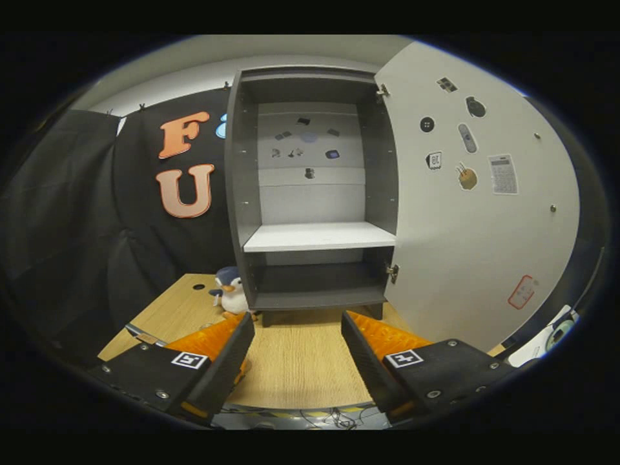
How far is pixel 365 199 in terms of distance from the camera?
32.12 inches

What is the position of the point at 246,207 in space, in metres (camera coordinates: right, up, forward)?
(-0.181, 0.082, 0.565)

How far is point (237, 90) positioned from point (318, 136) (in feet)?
1.432

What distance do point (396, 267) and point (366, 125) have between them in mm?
576

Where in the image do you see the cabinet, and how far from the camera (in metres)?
(310, 193), 0.813 metres

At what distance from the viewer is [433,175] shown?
30.9 centimetres

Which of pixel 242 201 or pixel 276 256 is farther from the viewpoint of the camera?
pixel 276 256

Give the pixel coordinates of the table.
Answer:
(294, 368)

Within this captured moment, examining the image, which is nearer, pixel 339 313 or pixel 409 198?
pixel 409 198

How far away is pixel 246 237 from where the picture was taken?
1.836ft

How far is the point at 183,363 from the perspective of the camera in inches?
2.27

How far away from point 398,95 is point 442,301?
50.3 cm

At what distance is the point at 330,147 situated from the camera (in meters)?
0.769

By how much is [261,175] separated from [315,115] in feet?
1.220

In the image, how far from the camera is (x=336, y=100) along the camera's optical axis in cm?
68.1

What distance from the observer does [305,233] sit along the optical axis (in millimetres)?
649

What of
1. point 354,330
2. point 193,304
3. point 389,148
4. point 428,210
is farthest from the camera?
point 193,304

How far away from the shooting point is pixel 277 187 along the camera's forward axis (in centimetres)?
80.2

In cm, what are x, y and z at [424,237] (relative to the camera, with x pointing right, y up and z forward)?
(22.8, -0.9, 36.3)

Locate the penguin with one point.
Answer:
[231,294]
